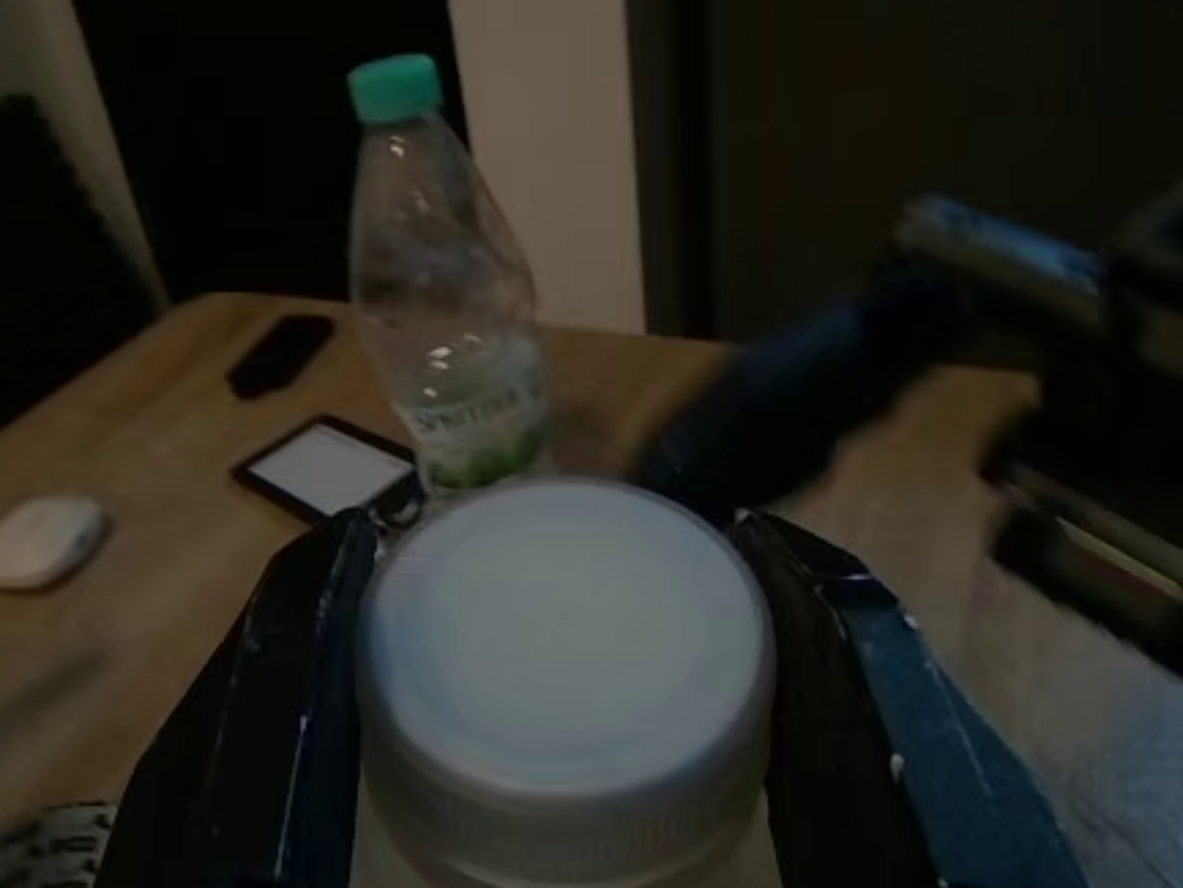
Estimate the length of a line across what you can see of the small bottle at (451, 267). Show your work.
True size ≈ 6.4 cm
Edges: (353, 298), (518, 247)
Size in the image = √((518 - 353)² + (298 - 247)²) = 173 px
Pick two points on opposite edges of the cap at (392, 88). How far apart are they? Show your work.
True size ≈ 3.0 cm
Edges: (355, 98), (439, 77)
Size in the image = √((439 - 355)² + (98 - 77)²) = 87 px
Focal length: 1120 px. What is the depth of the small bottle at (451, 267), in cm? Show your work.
Distance from the camera = focal length · true size / size in the image = 1120 · 6.4 / 173 = 41.4 cm
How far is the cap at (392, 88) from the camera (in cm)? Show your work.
Distance from the camera = focal length · true size / size in the image = 1120 · 3.0 / 87 = 38.6 cm
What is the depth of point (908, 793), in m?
0.069
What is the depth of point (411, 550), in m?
0.099
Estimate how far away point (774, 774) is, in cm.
9.1
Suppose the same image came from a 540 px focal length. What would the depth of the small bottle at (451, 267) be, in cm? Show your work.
Distance from the camera = focal length · true size / size in the image = 540 · 6.4 / 173 = 20.0 cm
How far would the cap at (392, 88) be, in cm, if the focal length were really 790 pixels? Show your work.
Distance from the camera = focal length · true size / size in the image = 790 · 3.0 / 87 = 27.2 cm
